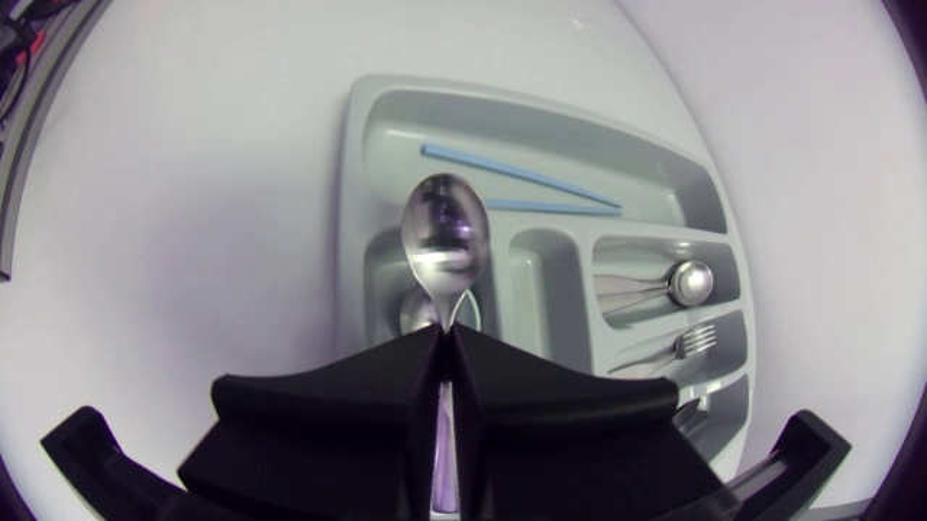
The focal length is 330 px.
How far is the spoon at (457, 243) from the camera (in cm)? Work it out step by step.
Actual span: about 2.9 cm
Edge pixels: (411, 267), (486, 229)
Span in pixels = sqrt((486 - 411)^2 + (267 - 229)^2) = 84 px
Distance = focal length * actual span / span in pixels = 330 * 2.9 / 84 = 11.4 cm
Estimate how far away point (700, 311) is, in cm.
21.7
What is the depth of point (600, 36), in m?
0.390
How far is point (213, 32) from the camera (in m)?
0.166
